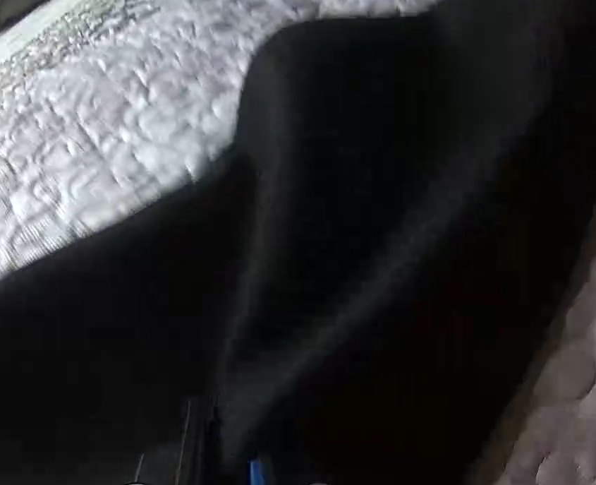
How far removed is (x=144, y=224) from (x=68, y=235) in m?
0.084

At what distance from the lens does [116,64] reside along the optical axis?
323 mm

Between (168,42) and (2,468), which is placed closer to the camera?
(2,468)

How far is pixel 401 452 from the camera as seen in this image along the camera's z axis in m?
0.109

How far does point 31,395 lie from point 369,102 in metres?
0.166

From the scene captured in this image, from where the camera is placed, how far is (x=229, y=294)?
0.475 ft

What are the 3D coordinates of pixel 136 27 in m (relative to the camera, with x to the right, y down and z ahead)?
(-0.147, -0.217, 0.369)

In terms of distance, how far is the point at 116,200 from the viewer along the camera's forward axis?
0.217 meters

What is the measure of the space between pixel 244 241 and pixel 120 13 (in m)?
0.417

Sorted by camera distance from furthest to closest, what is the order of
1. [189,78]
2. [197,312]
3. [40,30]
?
[40,30] > [189,78] > [197,312]

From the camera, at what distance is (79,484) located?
0.119m

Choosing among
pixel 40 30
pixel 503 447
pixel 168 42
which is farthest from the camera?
pixel 40 30

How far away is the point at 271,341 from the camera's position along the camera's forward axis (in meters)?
0.123

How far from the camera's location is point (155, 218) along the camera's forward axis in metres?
0.157

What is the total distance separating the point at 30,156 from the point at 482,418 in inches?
12.40

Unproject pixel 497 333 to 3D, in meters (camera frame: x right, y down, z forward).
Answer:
(0.064, 0.026, 0.125)

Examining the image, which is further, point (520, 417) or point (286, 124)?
point (286, 124)

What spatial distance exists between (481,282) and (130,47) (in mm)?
345

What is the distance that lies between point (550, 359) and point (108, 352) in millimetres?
154

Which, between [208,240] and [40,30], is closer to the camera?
[208,240]

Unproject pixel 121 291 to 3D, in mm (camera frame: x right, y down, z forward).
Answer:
(-63, 17, 145)

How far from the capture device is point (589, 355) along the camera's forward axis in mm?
131

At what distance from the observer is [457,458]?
112 mm
